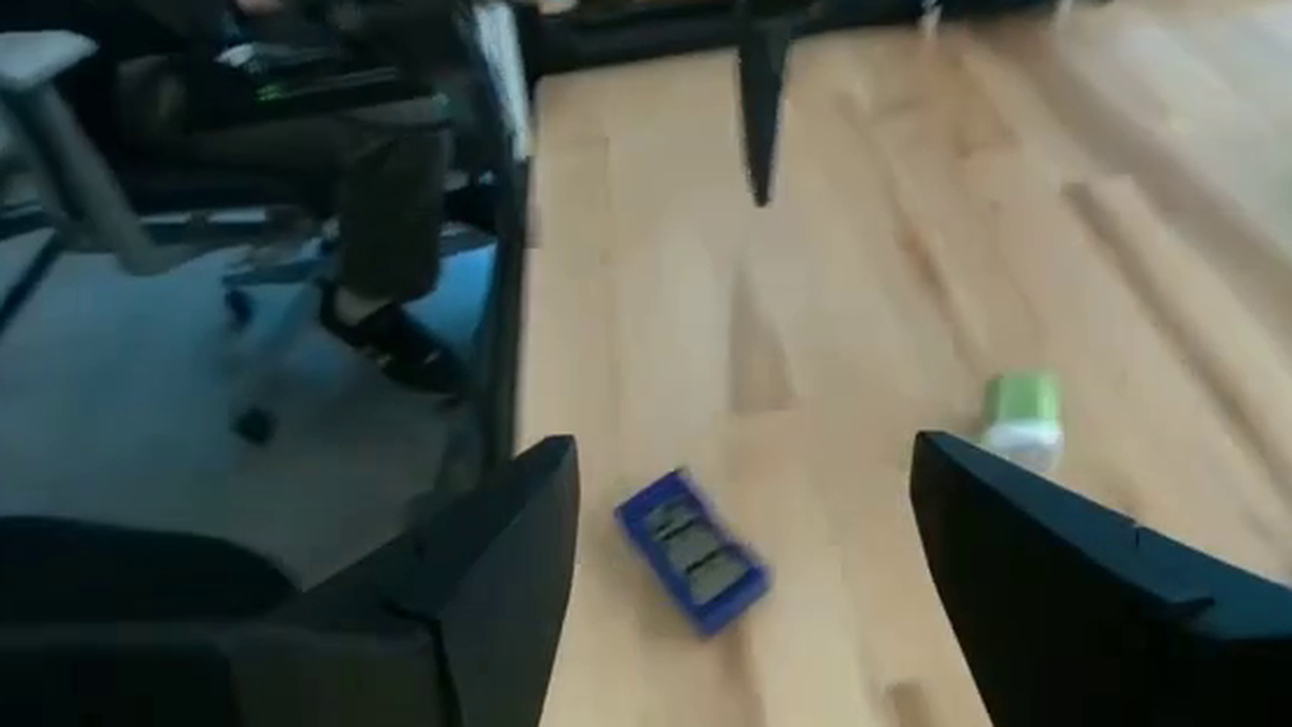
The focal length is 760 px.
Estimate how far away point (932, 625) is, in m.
0.283
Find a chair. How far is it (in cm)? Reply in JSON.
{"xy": [19, 61], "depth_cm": 84.0}
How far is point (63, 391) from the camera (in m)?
1.585
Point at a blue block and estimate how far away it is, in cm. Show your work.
Position in the image: (691, 551)
Endpoints: (645, 488), (742, 613)
Span in pixels = sqrt((742 - 645)**2 + (613 - 488)**2) = 158 px
Actual span ~ 6.5 cm
Depth = focal length * actual span / span in pixels = 760 * 6.5 / 158 = 31.3 cm
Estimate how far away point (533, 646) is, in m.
0.083
